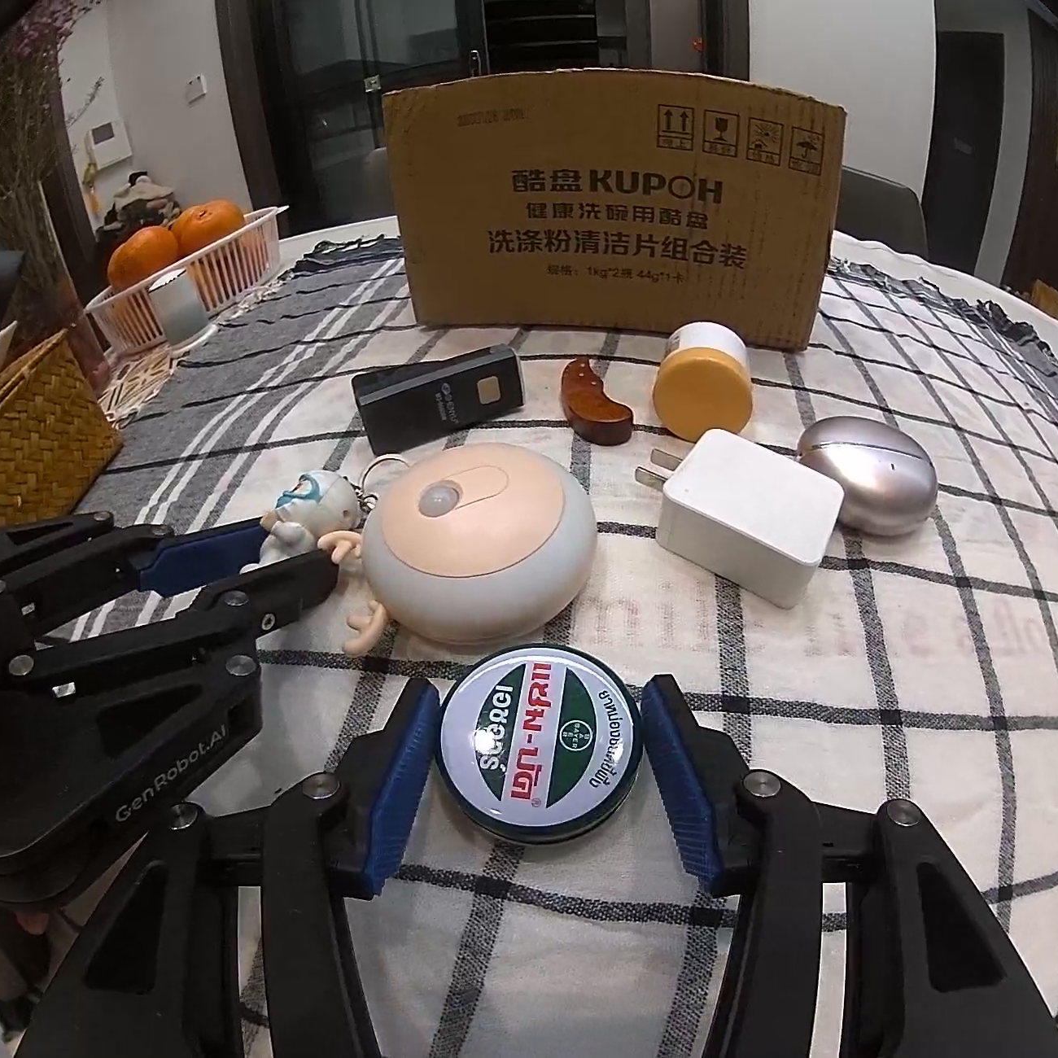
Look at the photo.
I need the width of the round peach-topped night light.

2.7 in

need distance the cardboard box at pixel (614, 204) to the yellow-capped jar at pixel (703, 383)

4.4 in

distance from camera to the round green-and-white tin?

4.1 in

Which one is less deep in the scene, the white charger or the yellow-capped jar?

the white charger

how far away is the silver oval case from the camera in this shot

5.8 in

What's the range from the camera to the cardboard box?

7.8 in

